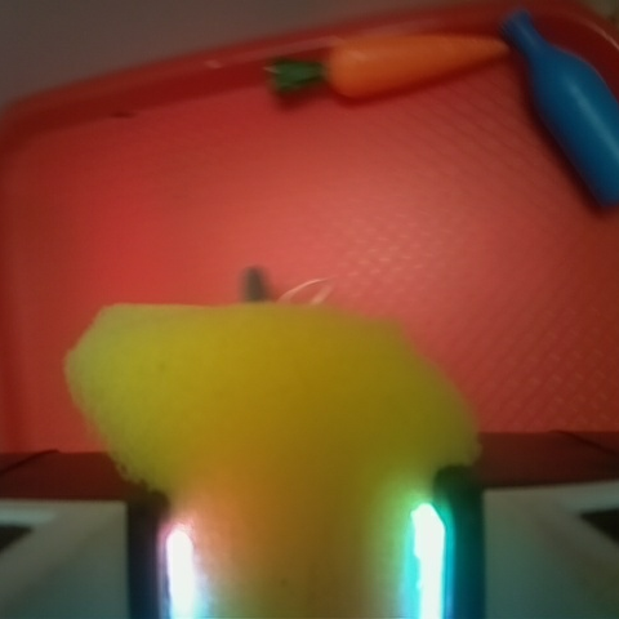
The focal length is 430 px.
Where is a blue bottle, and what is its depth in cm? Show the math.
Location: (578, 106)
Edges: (546, 124), (605, 84)
Apparent span = √((605 − 546)² + (124 − 84)²) = 71 px
True span ≈ 3.3 cm
Distance from the camera = focal length × true span / apparent span = 430 × 3.3 / 71 = 20.0 cm
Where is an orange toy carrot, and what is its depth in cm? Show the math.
Location: (363, 67)
Edges: (272, 76), (504, 54)
Apparent span = √((504 − 272)² + (76 − 54)²) = 233 px
True span ≈ 12.6 cm
Distance from the camera = focal length × true span / apparent span = 430 × 12.6 / 233 = 23.3 cm
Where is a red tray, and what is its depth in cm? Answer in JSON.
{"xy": [136, 186], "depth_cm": 25.5}
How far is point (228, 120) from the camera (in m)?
0.245
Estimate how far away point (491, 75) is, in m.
0.223
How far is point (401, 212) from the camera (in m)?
0.232
